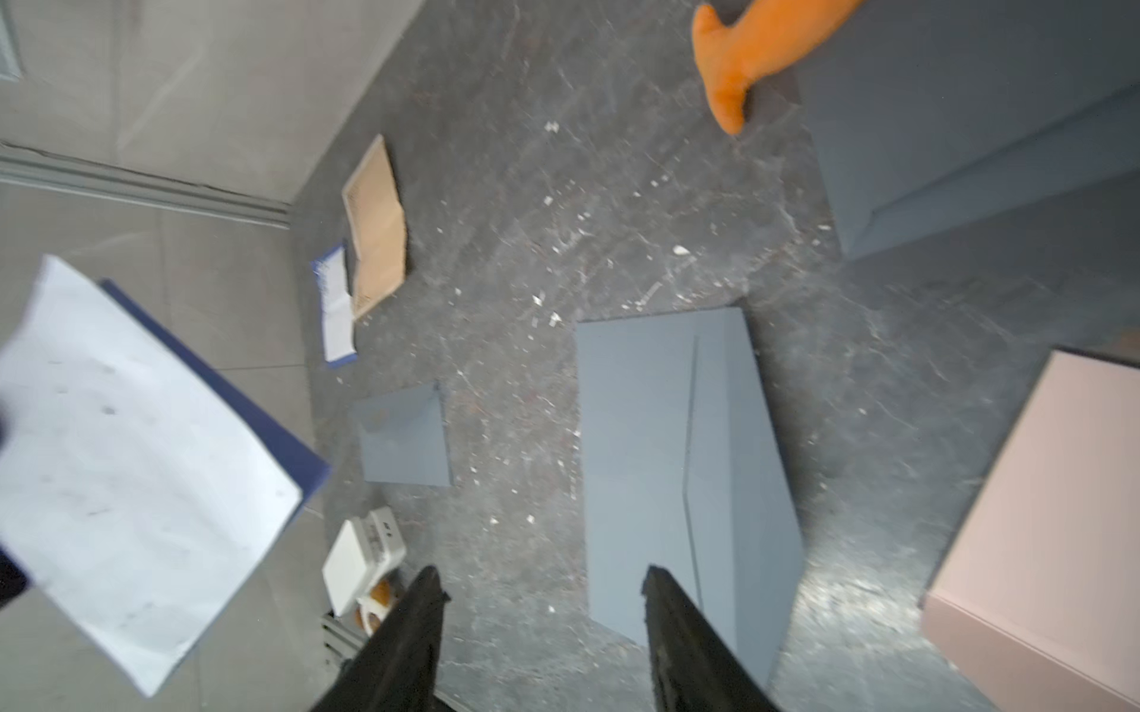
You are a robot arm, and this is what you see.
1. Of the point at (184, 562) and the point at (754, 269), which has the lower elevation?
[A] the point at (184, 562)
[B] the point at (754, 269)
B
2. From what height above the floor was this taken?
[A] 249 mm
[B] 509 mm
A
